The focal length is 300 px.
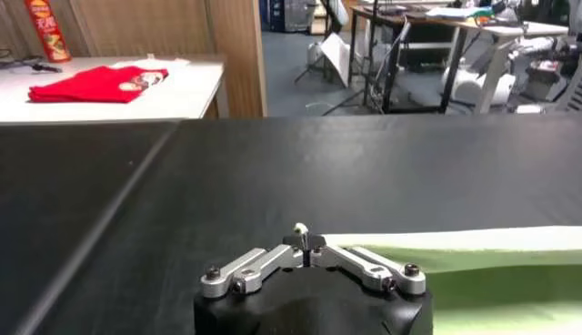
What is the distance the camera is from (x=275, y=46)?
493.1 cm

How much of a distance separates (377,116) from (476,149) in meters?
0.186

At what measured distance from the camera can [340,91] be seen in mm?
3099

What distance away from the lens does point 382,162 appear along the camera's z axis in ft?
1.508

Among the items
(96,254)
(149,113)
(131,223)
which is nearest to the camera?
(96,254)

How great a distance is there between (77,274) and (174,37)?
1.192 m

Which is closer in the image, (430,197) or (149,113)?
(430,197)

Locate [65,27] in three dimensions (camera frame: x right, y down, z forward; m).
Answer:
(-0.870, -0.541, 1.139)

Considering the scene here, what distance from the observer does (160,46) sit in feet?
4.113

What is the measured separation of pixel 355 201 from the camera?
1.264 ft

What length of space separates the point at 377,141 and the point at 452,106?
253.4 cm

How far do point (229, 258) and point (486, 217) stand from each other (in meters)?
0.305

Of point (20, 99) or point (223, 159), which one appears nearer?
point (223, 159)

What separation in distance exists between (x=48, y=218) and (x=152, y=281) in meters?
0.190

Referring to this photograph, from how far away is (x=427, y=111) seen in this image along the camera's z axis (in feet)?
8.388

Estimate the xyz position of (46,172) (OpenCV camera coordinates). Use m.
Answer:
(-0.375, 0.006, 0.453)

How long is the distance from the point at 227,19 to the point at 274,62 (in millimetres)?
3190

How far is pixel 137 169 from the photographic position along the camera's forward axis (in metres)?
0.453

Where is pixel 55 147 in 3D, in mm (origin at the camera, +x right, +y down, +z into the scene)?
(-412, -36, 515)

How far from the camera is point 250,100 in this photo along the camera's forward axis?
1104 mm

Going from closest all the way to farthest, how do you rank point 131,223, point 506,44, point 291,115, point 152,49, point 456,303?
point 456,303 → point 131,223 → point 152,49 → point 506,44 → point 291,115

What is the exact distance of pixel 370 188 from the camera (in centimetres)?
40.7

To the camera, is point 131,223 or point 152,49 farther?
point 152,49
